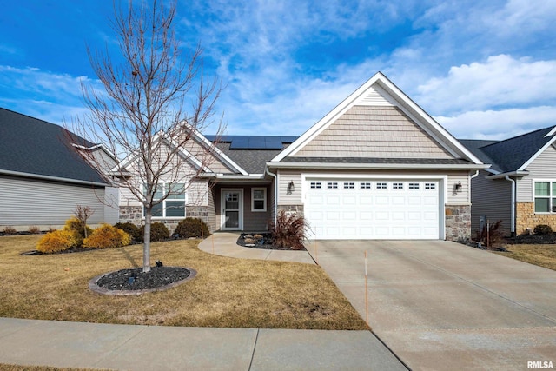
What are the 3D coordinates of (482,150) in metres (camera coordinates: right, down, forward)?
(13.29, -2.26, 19.53)

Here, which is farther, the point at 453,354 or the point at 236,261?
the point at 236,261

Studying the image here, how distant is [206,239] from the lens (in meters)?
12.9

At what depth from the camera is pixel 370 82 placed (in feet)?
40.8

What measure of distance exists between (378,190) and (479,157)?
9888 millimetres

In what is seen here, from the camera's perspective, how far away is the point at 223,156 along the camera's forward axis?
14.7 metres

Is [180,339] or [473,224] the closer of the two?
[180,339]

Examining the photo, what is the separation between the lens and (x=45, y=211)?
707 inches

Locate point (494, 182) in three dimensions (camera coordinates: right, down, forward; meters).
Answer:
(11.94, -0.14, 16.56)

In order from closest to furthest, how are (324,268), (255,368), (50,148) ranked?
1. (255,368)
2. (324,268)
3. (50,148)

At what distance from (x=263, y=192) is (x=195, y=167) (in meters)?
4.26

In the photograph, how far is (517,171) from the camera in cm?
1473

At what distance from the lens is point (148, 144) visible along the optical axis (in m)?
6.17

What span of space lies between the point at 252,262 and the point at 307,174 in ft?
16.1

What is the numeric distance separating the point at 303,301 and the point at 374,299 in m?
1.34

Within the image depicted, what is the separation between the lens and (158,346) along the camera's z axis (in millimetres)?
3684

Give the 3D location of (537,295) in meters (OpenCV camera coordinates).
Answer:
(4.94, 2.10, 5.72)

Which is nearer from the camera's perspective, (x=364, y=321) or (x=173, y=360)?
(x=173, y=360)

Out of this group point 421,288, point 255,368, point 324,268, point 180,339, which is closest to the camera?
point 255,368

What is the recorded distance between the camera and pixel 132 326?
14.1 feet

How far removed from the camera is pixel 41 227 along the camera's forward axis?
1741 centimetres

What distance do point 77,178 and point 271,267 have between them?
18149 mm

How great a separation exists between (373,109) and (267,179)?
5.83m
